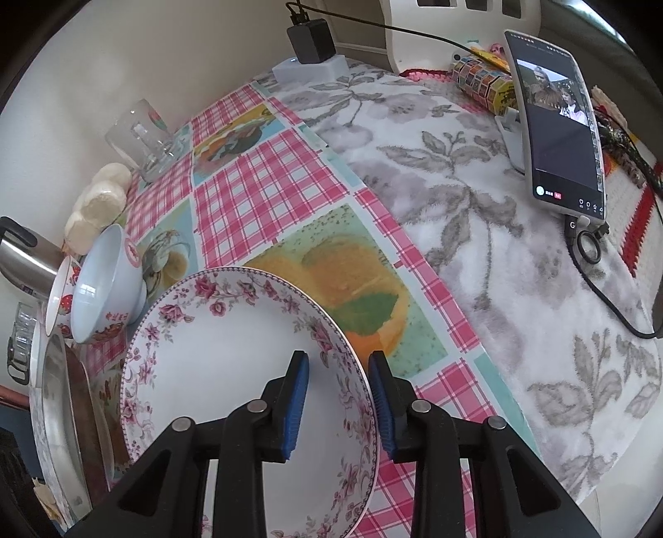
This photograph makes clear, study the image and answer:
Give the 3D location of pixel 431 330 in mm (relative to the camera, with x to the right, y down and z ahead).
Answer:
(49, 20, 124)

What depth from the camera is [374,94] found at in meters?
0.217

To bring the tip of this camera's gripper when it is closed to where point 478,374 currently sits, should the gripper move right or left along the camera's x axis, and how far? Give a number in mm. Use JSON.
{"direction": "right", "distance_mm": 71}

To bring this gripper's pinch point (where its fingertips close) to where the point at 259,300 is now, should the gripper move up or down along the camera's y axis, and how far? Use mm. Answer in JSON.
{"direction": "up", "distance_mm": 32}

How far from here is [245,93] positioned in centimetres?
30.5

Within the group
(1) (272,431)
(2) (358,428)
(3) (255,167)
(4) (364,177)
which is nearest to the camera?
(1) (272,431)

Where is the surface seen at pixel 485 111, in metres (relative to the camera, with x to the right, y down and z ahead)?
(0.158, -0.190, 0.183)

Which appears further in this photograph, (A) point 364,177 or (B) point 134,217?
(B) point 134,217

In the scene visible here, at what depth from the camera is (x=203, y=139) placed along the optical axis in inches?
10.84

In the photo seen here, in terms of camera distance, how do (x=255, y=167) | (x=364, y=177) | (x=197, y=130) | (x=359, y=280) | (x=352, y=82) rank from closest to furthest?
1. (x=359, y=280)
2. (x=364, y=177)
3. (x=255, y=167)
4. (x=352, y=82)
5. (x=197, y=130)

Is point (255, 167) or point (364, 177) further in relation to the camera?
point (255, 167)

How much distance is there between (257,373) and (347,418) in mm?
57

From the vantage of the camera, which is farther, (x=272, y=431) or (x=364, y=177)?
(x=364, y=177)

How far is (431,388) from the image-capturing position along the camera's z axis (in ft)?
0.372

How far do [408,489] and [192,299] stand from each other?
0.534 ft

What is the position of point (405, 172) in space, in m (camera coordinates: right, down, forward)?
(0.050, -0.085, 0.163)

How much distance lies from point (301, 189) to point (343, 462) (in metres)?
0.180

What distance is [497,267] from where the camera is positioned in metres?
0.126

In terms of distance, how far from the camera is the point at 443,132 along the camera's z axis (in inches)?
6.81

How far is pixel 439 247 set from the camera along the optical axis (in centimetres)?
13.9

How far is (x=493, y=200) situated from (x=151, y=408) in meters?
0.280

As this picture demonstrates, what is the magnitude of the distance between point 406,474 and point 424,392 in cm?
4.4

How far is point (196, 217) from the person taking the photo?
20.6cm

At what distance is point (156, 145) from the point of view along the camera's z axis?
24.0 centimetres

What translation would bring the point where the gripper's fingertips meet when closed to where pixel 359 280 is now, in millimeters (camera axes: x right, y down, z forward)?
(13, -43, 14)

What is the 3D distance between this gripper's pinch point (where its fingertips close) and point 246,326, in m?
0.055

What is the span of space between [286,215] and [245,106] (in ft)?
0.845
